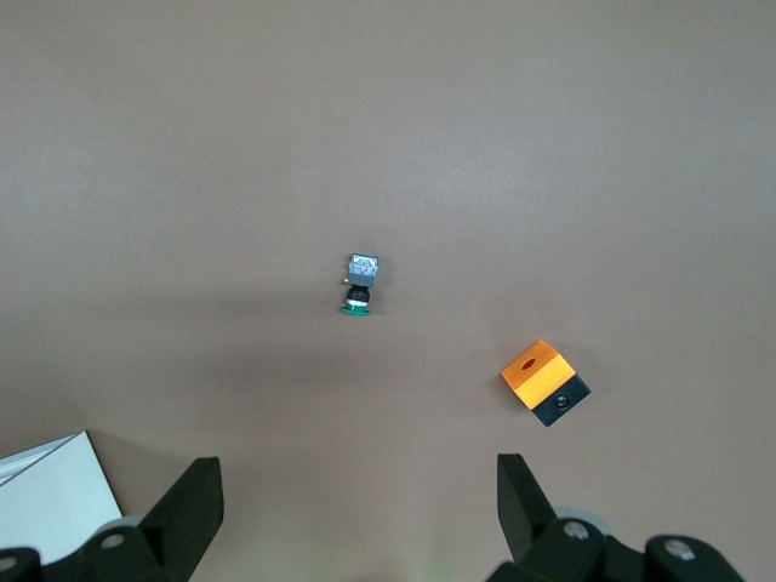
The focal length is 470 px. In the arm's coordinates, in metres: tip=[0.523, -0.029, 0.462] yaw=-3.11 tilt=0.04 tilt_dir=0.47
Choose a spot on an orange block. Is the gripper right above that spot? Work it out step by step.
Orange block: pixel (540, 370)
Going straight down, the gripper lands at: (390, 291)
Offset right in the picture ≈ 0.180 m
Offset up in the picture ≈ -0.089 m
Picture right, in the arm's axes = (cos(yaw), sin(yaw)) = (cos(-3.11), sin(-3.11)) = (-1.000, -0.032)
Picture up, in the arm's axes = (-sin(yaw), cos(yaw)) = (0.032, -1.000)
Move = offset right × picture right + offset up × picture up = 0.180 × (-1.000, -0.032) + (-0.089) × (0.032, -1.000) = (-0.183, 0.083) m
New position = tip + move = (0.523, -0.029) + (-0.183, 0.083) = (0.340, 0.054) m
Length of the move = √((-0.183)² + 0.083²) = 0.201 m
Lined up (within 0.02 m)? 0.201 ≥ 0.02, so no
